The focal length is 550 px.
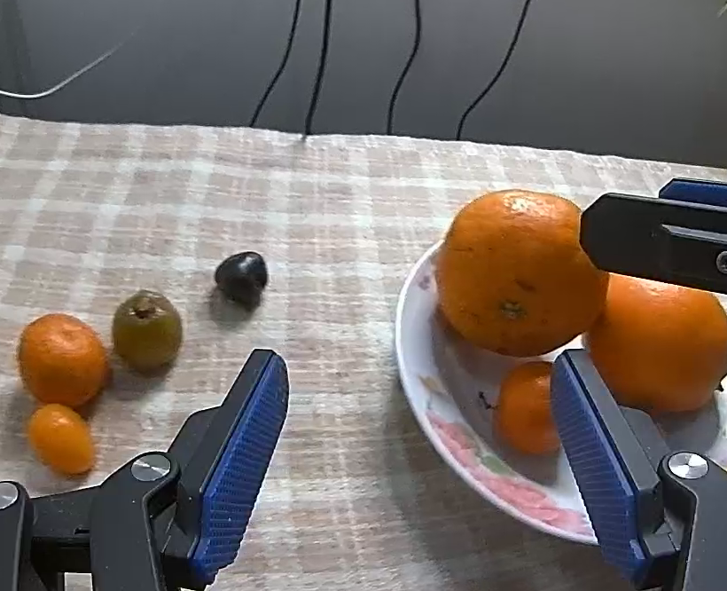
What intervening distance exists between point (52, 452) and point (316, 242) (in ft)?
0.569

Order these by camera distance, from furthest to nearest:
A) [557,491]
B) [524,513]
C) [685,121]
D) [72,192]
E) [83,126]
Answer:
[685,121], [83,126], [72,192], [557,491], [524,513]

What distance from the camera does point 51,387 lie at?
18.6 cm

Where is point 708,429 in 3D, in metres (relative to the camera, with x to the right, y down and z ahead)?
(0.158, 0.068, 0.214)

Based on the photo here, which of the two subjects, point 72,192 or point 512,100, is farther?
point 512,100

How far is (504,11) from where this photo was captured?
0.438 m

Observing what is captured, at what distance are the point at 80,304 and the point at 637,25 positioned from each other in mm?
535

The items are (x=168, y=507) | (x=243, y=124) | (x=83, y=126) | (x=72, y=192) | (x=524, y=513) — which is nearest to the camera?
(x=168, y=507)

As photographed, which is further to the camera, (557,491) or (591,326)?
(591,326)

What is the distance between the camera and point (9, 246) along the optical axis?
0.820 feet

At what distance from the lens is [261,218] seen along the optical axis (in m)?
0.298

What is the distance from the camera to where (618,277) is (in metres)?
0.229

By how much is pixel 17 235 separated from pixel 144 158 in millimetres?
96

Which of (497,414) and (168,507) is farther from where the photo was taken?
(497,414)

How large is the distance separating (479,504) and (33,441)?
17.4 centimetres

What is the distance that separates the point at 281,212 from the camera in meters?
0.303

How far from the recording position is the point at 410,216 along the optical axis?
0.320 metres

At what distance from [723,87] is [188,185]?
592mm

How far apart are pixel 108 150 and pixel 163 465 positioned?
287 millimetres

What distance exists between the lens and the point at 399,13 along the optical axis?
1.427ft

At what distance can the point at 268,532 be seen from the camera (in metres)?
0.187

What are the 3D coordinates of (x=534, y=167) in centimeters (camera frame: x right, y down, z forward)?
(12.5, -9.3, 37.8)

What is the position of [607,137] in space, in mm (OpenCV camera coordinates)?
(275, -173, 553)
